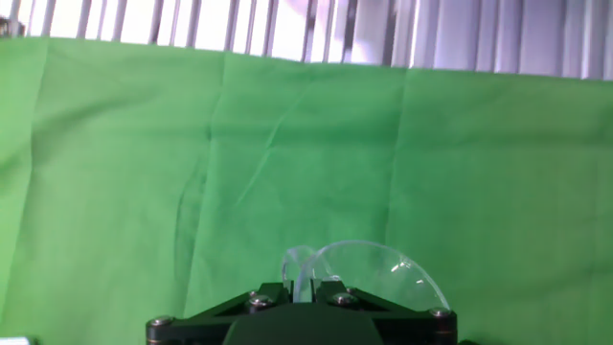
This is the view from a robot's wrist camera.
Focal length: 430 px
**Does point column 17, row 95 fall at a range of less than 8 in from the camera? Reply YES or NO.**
NO.

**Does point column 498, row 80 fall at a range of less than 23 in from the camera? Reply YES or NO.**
YES.

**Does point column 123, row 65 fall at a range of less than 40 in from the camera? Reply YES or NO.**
YES.

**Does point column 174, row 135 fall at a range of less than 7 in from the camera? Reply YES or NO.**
NO.

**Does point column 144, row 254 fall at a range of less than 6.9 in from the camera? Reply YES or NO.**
NO.

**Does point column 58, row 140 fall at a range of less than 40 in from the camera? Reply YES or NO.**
YES.

